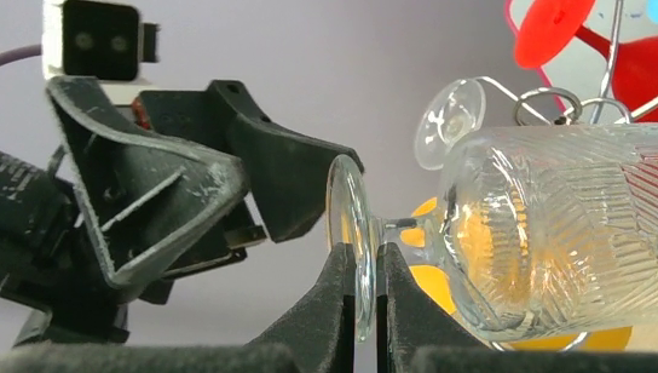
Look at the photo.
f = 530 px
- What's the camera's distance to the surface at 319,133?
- 69.8 centimetres, roughly.
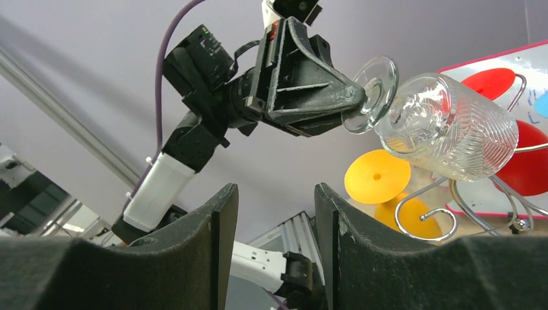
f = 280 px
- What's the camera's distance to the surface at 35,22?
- 56.1 centimetres, roughly.
